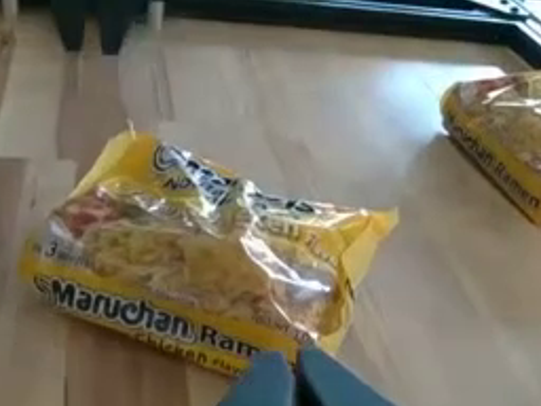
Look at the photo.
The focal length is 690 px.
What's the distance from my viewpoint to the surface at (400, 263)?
approximately 13.0 inches

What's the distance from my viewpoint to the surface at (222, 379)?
approximately 9.8 inches

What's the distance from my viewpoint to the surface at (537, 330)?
approximately 12.0 inches

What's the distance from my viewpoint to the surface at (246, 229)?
approximately 10.1 inches

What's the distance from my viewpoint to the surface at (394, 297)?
approximately 12.1 inches

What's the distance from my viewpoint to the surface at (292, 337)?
approximately 9.2 inches

